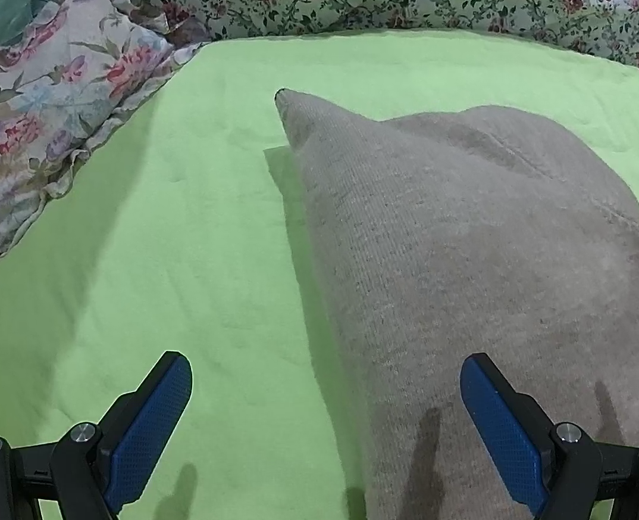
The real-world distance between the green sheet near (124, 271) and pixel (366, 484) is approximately 23.5 centimeters.
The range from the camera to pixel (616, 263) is 16.5 centimeters.
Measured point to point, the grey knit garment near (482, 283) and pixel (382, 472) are 9.5 centimeters apart.
